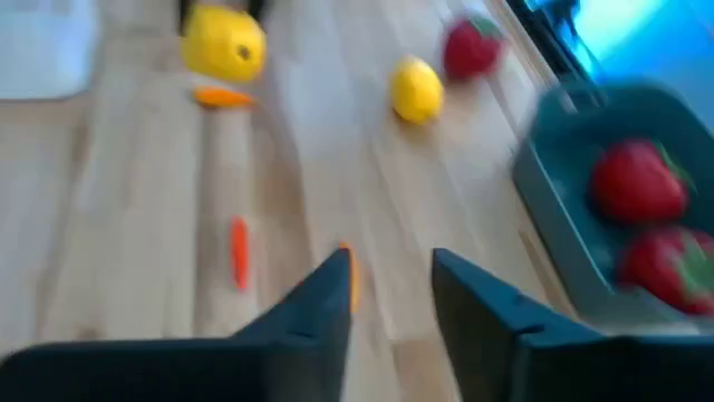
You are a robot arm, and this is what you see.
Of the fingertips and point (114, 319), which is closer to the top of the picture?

the fingertips

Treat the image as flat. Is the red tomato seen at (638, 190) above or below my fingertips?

above

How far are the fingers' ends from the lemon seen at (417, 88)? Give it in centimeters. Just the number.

26.1

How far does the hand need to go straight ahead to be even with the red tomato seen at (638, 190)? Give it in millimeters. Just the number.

178

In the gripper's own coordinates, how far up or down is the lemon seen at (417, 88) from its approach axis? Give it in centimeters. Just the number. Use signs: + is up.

+3.5

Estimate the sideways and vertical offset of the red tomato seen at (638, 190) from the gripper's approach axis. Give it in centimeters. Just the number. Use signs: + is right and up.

+21.1, -3.8

